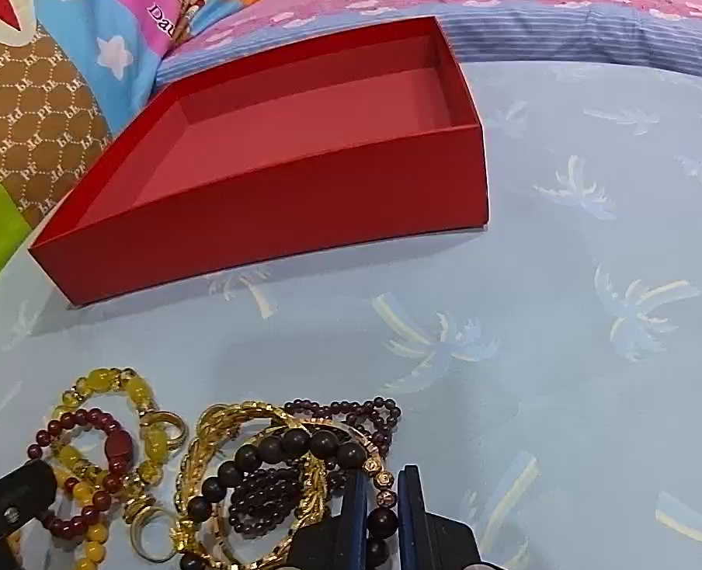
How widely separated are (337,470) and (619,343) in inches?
4.20

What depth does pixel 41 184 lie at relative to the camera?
0.384 metres

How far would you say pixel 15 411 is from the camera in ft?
0.692

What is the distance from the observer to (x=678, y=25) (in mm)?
329

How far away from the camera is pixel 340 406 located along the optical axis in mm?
154

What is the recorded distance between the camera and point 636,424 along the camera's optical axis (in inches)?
5.05

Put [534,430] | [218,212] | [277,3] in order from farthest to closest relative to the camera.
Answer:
[277,3] > [218,212] > [534,430]

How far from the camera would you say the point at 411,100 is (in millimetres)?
334

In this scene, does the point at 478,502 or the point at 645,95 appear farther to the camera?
the point at 645,95

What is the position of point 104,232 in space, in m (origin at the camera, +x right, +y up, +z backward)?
(-0.122, 0.030, -0.217)

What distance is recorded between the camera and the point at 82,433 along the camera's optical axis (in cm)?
18.8

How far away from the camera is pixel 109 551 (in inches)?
5.59

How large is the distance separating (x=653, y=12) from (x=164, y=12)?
1.946 feet

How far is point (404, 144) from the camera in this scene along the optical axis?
183mm

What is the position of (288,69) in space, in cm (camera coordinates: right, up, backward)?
(-5.5, 18.8, -38.6)

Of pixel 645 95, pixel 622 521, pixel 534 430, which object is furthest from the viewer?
pixel 645 95

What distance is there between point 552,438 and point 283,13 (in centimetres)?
60.4

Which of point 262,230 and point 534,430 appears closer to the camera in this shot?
point 534,430

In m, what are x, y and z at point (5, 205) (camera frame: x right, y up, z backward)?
(-0.312, 0.087, -0.353)

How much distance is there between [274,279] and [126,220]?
0.257ft

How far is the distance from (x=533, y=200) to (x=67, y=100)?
0.443 metres

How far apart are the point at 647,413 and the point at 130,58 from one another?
0.593 meters

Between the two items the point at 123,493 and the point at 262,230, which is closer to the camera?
the point at 123,493
